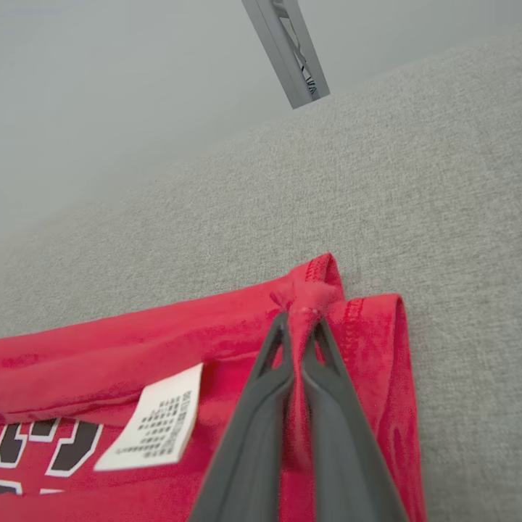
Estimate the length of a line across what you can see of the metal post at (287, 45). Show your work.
Actual span: about 6.6 cm
Endpoints: (268, 55), (309, 36)
Span in the image = sqrt((309 - 268)^2 + (55 - 36)^2) = 45 px
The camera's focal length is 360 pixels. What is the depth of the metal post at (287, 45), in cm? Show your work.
Depth = focal length * actual span / span in the image = 360 * 6.6 / 45 = 52.8 cm
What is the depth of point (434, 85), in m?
0.238
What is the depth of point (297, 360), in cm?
8.7
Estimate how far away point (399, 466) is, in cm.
10.1
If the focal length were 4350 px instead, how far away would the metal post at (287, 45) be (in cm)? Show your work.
Depth = focal length * actual span / span in the image = 4350 * 6.6 / 45 = 638.0 cm
